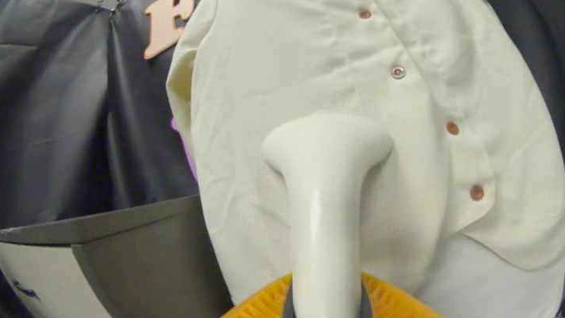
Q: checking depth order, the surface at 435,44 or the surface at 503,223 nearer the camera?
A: The surface at 503,223
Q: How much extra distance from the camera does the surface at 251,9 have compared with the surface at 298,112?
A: 40mm
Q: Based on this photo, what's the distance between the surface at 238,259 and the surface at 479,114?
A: 287mm
